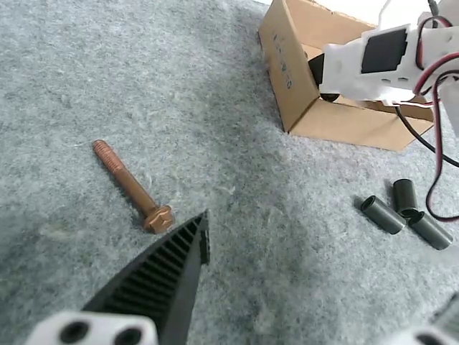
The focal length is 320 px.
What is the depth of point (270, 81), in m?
0.335
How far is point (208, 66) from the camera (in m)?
0.310
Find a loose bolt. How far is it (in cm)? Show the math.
Position in the image: (133, 187)
Endpoints: (97, 157), (167, 228)
Apparent span = sqrt((167 - 97)**2 + (228 - 157)**2) = 100 px
True span ~ 6.8 cm
Depth = focal length * true span / apparent span = 320 * 6.8 / 100 = 21.8 cm
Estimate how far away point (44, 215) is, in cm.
18.4
